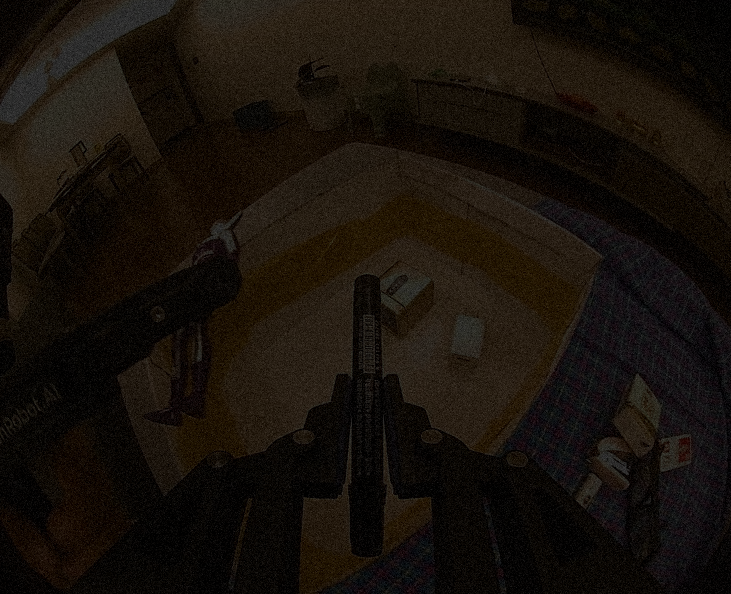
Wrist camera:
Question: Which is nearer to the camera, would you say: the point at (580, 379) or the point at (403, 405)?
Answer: the point at (403, 405)

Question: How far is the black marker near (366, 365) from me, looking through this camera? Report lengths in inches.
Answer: 4.7 inches

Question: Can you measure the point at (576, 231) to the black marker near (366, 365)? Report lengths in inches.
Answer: 14.4 inches

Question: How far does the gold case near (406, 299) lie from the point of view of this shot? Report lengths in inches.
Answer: 9.7 inches

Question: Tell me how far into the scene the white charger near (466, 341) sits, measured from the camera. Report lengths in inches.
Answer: 9.5 inches

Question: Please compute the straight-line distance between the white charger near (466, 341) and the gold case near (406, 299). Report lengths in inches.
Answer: 2.6 inches

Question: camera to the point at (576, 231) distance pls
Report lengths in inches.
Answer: 11.6 inches

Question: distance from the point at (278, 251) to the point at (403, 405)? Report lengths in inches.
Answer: 7.5 inches

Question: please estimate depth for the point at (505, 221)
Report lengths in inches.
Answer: 8.2 inches

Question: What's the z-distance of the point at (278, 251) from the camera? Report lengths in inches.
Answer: 9.4 inches

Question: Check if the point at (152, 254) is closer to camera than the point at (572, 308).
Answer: no

